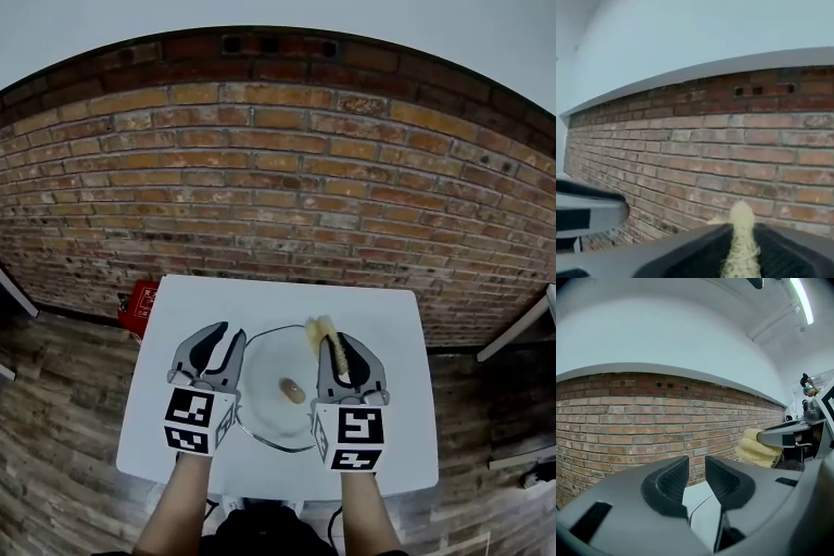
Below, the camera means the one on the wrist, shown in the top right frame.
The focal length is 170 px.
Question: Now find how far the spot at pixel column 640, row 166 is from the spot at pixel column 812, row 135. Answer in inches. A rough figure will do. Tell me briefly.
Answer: I'd say 32 in.

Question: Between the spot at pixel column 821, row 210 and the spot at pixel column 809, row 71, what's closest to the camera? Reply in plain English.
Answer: The spot at pixel column 821, row 210, by the look of it.

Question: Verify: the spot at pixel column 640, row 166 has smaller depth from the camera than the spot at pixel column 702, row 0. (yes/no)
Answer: no

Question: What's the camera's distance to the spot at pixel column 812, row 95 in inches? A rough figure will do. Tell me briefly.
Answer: Its depth is about 17 in.

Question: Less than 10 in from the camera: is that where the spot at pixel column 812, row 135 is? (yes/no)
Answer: no

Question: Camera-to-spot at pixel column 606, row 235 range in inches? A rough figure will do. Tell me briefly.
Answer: Depth: 42 in.

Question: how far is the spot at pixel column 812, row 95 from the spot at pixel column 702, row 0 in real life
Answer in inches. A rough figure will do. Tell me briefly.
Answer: Just about 24 in.

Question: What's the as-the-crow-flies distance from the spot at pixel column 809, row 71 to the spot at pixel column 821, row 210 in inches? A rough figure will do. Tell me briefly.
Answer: Straight line: 18 in.

